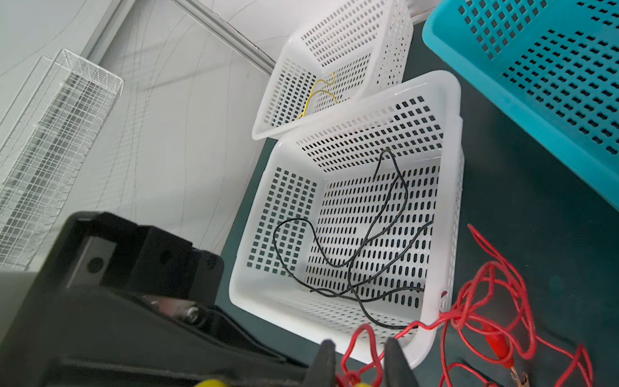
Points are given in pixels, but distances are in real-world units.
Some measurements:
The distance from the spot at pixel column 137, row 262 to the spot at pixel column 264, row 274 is 34.8 centimetres.
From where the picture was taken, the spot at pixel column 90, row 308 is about 10.9 centimetres away.
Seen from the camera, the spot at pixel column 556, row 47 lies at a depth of 28.7 centimetres.
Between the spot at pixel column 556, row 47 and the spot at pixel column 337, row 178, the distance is 34.8 centimetres.
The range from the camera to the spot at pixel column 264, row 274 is 46.6 centimetres.
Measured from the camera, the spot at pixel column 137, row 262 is 13.1 centimetres away.
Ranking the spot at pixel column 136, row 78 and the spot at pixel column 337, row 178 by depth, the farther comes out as the spot at pixel column 136, row 78.
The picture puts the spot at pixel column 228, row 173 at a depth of 82.3 centimetres.
